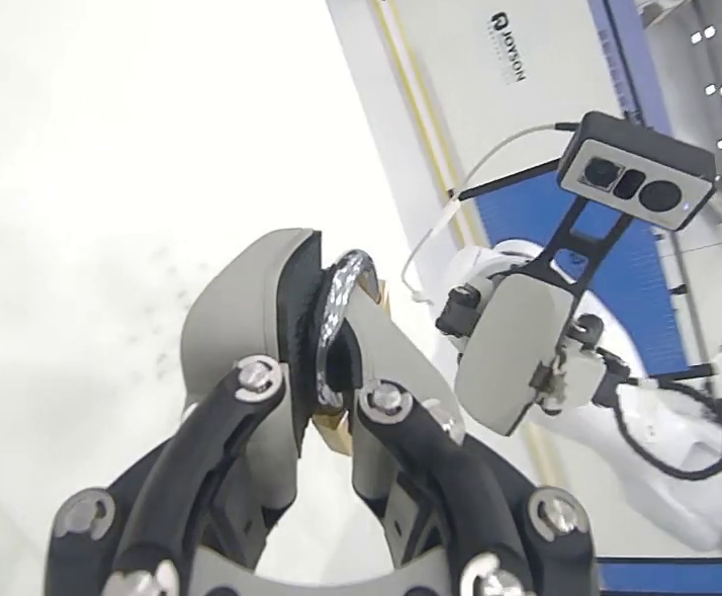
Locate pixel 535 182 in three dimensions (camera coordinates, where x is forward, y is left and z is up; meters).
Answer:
(2.975, -1.064, 0.704)

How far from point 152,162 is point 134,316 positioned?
0.356 ft

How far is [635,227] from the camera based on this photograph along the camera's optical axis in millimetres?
2832

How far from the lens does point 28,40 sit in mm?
253

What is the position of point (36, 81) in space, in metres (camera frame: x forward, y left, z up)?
(0.254, 0.185, 0.123)

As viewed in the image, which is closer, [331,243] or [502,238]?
[331,243]

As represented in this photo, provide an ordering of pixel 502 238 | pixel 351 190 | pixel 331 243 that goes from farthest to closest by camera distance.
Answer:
pixel 502 238 > pixel 351 190 > pixel 331 243

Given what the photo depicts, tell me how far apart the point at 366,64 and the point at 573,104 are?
119.1cm

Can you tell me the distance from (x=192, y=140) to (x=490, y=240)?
3.086 metres

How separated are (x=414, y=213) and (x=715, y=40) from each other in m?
5.500

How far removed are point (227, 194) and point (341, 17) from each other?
238.3 centimetres

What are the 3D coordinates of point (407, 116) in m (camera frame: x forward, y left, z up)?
(2.915, -0.281, 1.102)

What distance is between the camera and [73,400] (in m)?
0.247

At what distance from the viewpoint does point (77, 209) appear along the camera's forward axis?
10.45 inches

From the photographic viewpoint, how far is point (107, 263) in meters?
0.278

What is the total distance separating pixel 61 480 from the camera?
0.772 feet

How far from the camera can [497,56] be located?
2.771m

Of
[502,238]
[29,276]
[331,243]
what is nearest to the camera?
[29,276]

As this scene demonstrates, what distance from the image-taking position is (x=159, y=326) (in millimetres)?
303

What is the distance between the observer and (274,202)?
1.435ft

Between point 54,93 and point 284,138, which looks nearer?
point 54,93

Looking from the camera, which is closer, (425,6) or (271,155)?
(271,155)

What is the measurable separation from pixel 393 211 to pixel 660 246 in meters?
2.706
